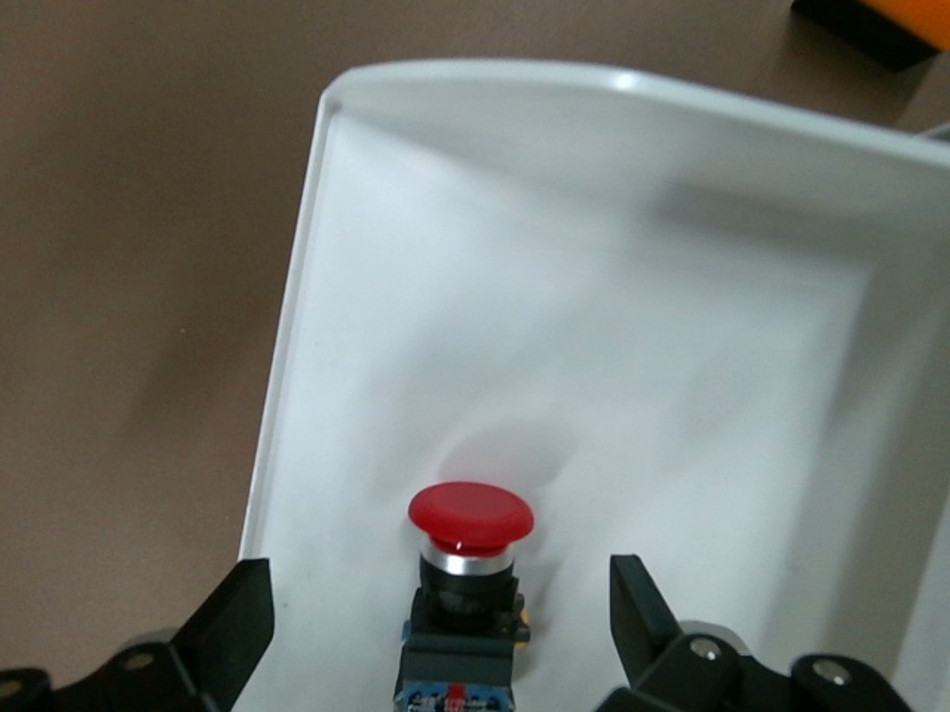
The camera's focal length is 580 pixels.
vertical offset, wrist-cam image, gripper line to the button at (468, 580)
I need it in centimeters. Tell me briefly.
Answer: That's 0.5 cm down, gripper frame.
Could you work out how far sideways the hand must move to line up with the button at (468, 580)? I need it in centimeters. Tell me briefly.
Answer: Roughly 0.8 cm to the right for the button at (468, 580).
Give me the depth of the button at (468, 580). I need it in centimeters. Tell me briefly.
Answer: It's roughly 16.7 cm from the lens.
